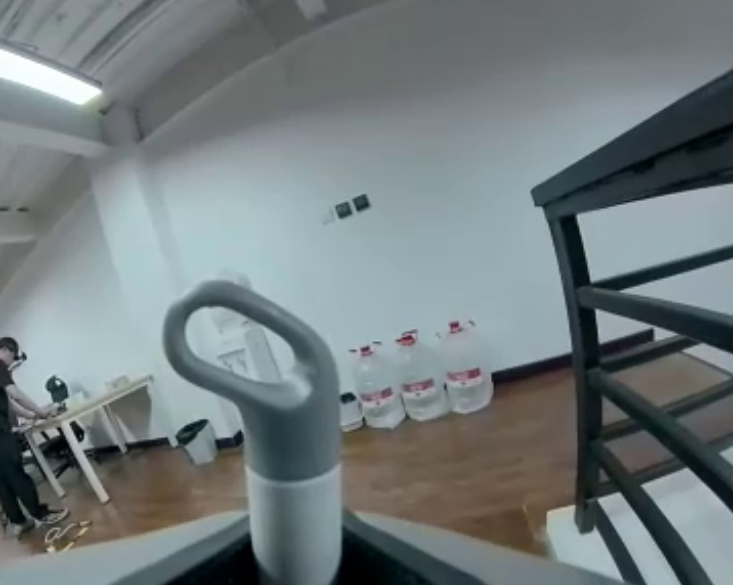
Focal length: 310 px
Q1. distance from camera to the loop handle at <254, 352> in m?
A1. 1.98

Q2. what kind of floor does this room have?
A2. it's a brown floor that looks like wood.

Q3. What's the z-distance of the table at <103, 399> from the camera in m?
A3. 1.78

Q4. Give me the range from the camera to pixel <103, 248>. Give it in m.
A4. 2.25

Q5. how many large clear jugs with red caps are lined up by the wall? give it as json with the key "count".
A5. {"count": 3}

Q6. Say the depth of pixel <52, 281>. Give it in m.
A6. 2.37

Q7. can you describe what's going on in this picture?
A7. it's a tilted, wide-angle view of a white-walled room, with a grey looped handle sticking up in the foreground and a black slatted frame on the right. some big clear jugs with red caps sit on the floor by the wall. over on the left, a person in dark clothes is standing at a light-coloured table.

